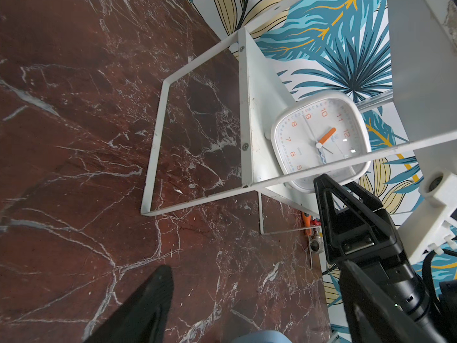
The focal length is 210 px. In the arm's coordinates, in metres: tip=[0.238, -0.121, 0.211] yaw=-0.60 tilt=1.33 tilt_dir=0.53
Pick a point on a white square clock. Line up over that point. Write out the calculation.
White square clock: at (320, 140)
Going straight down, the gripper lands at: (49, 289)
Error right in the picture ≈ 0.101 m
Error up in the picture ≈ 0.126 m
Picture right, in the arm's axes = (cos(yaw), sin(yaw)) = (cos(-0.60), sin(-0.60)) = (0.825, -0.565)
Picture up, in the arm's axes = (-sin(yaw), cos(yaw)) = (0.565, 0.825)
Move = error right * picture right + error up * picture up = 0.101 * (0.825, -0.565) + 0.126 * (0.565, 0.825) = (0.155, 0.047) m
New position = tip + move = (0.238, -0.121) + (0.155, 0.047) = (0.393, -0.074) m
Length of the move = sqrt(0.155^2 + 0.047^2) = 0.162 m
Lined up before moving (within 0.02 m)? 0.162 >= 0.02, so no
